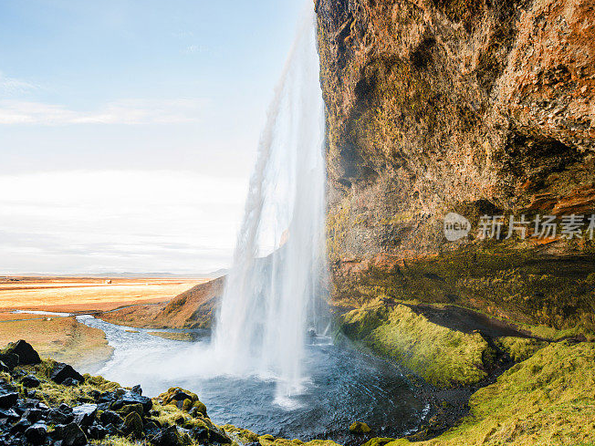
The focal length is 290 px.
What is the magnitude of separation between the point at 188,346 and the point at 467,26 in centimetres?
2193

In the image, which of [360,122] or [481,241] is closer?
[481,241]

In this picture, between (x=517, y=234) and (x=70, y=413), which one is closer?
(x=70, y=413)

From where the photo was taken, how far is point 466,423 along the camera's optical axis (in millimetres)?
8959

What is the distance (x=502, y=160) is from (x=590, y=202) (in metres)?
2.46

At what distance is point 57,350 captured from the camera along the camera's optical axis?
15.4 meters

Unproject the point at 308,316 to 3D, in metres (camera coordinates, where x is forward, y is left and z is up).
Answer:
(26.52, -0.95, -8.57)

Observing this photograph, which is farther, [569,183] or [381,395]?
[381,395]

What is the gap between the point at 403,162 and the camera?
14029 mm

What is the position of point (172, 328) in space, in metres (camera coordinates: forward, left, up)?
(25.68, 11.33, -9.61)

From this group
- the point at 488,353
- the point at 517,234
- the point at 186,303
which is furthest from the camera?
the point at 186,303

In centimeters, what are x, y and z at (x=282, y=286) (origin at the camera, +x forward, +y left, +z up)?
(2290, 126, -506)

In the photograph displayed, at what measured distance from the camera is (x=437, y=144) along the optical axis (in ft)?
37.8

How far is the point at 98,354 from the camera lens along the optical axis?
52.4 feet

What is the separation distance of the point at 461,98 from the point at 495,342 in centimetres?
1090

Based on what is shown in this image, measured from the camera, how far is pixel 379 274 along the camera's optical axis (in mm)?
17793

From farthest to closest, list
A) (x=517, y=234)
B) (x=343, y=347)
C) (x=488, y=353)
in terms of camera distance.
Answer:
(x=343, y=347) → (x=488, y=353) → (x=517, y=234)

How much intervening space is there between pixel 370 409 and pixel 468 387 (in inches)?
169

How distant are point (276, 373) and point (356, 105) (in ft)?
46.4

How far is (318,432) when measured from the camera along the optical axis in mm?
9035

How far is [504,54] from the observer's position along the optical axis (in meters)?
7.62

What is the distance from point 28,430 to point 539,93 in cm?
1160

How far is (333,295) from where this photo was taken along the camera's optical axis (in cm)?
2325
